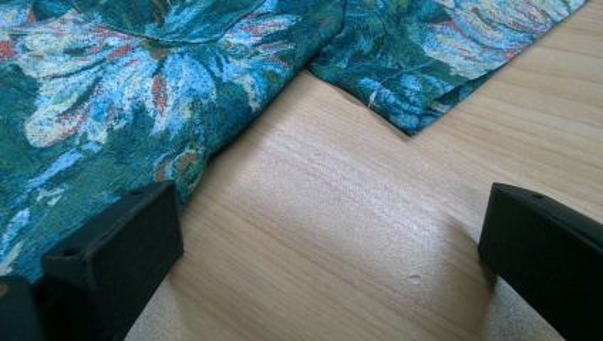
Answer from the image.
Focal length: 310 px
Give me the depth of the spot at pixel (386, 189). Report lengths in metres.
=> Estimated at 0.106 metres.
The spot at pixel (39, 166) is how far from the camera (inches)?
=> Estimated at 4.1 inches.
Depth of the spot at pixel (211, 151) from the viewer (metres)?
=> Estimated at 0.104 metres.
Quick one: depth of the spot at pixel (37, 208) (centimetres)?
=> I'd estimate 9.6 centimetres.
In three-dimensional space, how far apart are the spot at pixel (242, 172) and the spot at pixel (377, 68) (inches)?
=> ~2.7 inches
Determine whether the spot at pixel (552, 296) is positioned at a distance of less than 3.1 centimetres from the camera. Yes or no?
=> no
